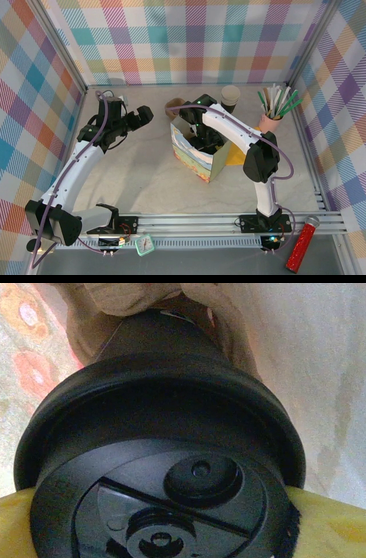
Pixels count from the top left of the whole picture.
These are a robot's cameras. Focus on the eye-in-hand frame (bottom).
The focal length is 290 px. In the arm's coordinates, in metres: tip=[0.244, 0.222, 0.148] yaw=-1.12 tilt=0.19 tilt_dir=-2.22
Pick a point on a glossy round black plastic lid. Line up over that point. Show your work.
Glossy round black plastic lid: pixel (159, 458)
Spot straight below the gripper: (160, 502)
Offset right in the image ~ -0.001 m
Offset up in the image ~ 0.030 m
Image right, in the arm's axes = (cos(yaw), sin(yaw)) = (cos(-1.12), sin(-1.12)) = (0.436, -0.900)
Image up, in the arm's axes = (-sin(yaw), cos(yaw)) = (0.900, 0.436)
Move = offset right * image right + offset up * image up = -0.001 * (0.436, -0.900) + 0.030 * (0.900, 0.436) = (0.027, 0.014) m
Goal = tip + move = (0.244, 0.222) + (0.027, 0.014) = (0.271, 0.236) m
Distance to move = sqrt(0.027**2 + 0.014**2) = 0.030 m
Lined up to begin with (within 0.02 m)? 0.030 >= 0.02, so no
